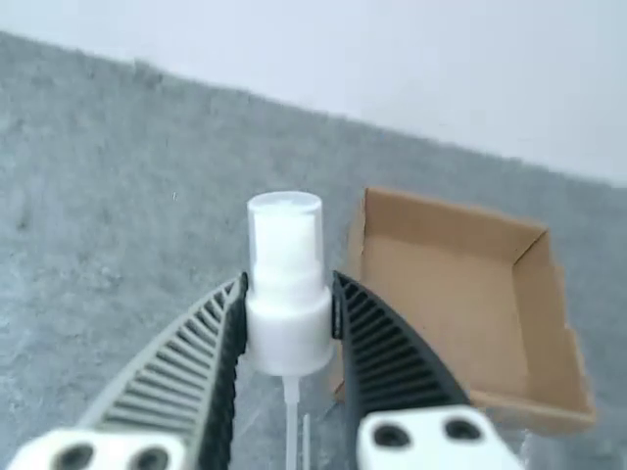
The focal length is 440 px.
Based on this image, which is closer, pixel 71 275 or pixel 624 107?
pixel 71 275

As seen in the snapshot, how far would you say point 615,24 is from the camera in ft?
1.453

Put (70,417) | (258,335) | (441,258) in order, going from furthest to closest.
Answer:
(441,258) → (70,417) → (258,335)

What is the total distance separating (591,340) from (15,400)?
489 millimetres

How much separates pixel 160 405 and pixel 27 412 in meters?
0.288

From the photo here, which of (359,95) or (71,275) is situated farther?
(359,95)

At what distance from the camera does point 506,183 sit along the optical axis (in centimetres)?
54.6

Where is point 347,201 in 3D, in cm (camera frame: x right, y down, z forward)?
(3.8, -4.0, 47.8)

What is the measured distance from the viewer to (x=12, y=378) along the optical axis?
31.4 cm

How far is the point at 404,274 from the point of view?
0.440 m

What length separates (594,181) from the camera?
560mm

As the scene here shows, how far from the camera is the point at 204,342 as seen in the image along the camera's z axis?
0.103 m

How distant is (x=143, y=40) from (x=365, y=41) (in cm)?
27.6

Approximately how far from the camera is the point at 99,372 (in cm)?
32.6

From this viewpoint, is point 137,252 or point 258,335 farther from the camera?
point 137,252

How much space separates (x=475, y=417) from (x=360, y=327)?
37 mm

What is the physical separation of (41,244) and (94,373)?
133mm

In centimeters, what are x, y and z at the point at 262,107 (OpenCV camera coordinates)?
(-6.2, -16.1, 54.2)

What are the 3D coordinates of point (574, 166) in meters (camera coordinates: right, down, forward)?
(0.334, -0.091, 0.565)

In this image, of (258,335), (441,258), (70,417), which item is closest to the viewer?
(258,335)

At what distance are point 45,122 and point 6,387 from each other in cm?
28.7

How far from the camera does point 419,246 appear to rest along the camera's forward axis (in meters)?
0.463

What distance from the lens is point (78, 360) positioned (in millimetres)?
329
